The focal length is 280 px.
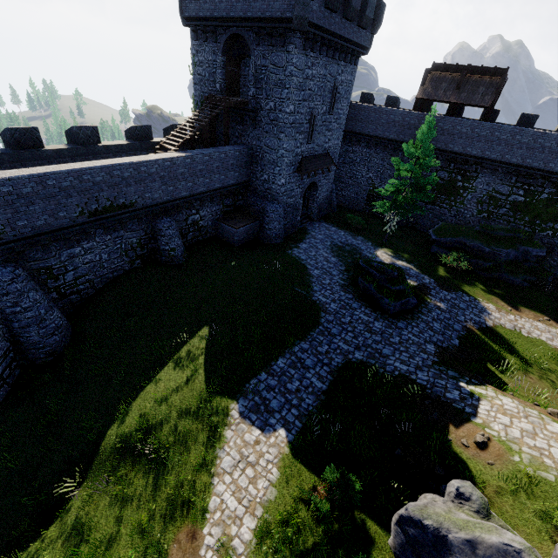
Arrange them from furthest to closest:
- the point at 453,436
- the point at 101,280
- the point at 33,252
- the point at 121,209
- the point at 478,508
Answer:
the point at 101,280, the point at 121,209, the point at 33,252, the point at 453,436, the point at 478,508

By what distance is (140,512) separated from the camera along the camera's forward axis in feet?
30.0

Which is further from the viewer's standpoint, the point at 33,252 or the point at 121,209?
the point at 121,209

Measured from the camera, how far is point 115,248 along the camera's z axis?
55.2 ft

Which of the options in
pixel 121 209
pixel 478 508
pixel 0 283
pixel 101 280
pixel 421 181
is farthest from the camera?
pixel 421 181

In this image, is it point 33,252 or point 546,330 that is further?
point 546,330

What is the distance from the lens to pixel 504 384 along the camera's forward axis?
44.4 ft

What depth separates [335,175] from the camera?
33594 mm

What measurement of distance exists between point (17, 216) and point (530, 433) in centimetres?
2125

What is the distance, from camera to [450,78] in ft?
81.8

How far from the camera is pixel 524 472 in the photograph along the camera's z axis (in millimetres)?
8031

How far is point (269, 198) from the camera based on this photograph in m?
23.1

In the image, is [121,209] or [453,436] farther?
[121,209]

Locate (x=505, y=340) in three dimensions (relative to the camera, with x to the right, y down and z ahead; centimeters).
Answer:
(1355, 368, 1670)

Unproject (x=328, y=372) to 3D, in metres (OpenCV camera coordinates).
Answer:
(2.33, 4.42, 13.17)

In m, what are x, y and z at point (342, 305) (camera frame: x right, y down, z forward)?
(3.90, 1.64, 17.23)

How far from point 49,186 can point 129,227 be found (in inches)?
185

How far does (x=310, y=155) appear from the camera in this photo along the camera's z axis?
23.7 m

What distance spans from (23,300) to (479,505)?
1869 centimetres

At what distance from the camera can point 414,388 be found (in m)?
11.7

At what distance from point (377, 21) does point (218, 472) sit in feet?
102

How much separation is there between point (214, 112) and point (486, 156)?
76.0ft

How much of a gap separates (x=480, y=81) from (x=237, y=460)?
33028 millimetres
